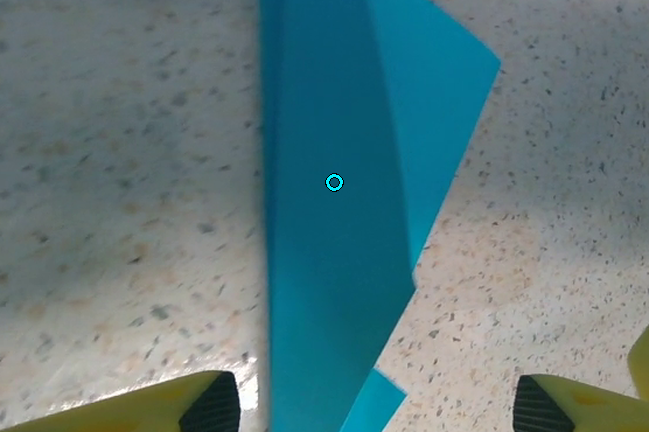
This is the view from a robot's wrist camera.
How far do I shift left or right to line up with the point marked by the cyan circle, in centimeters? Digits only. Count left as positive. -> +1.3
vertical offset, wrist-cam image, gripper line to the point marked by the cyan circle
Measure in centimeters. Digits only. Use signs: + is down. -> -2.2
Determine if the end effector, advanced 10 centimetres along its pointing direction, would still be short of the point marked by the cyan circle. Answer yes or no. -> No
